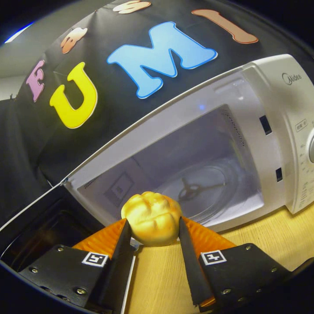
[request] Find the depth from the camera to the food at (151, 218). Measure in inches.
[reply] 4.9 in.
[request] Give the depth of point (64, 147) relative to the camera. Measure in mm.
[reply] I'd estimate 605 mm.
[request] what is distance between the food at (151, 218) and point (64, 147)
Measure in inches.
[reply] About 26.6 in.
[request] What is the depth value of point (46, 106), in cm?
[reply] It's about 55.3 cm away.
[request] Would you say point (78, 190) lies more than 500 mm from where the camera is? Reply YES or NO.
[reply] NO
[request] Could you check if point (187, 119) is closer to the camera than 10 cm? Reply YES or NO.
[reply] NO
